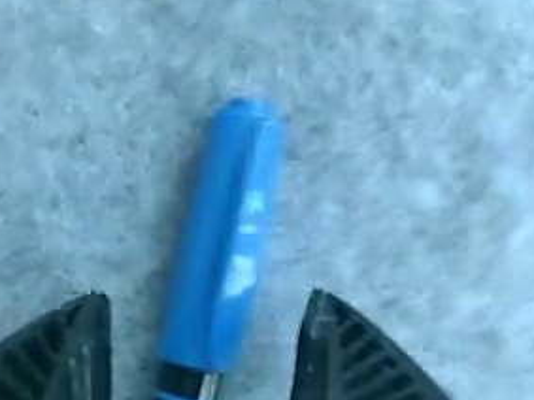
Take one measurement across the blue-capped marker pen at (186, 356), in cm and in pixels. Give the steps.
Actual span ≈ 1.1 cm
Endpoints: (160, 351), (230, 366)
Apparent span = √((230 − 160)² + (366 − 351)²) = 72 px
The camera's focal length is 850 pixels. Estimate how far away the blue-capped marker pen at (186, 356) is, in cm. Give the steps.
Distance from the camera = focal length × actual span / apparent span = 850 × 1.1 / 72 = 13.0 cm
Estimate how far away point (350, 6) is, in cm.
13.9
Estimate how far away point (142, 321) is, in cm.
13.3
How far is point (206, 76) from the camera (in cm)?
13.8
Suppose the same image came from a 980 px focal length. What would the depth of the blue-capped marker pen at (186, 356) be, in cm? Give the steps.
Distance from the camera = focal length × actual span / apparent span = 980 × 1.1 / 72 = 15.0 cm
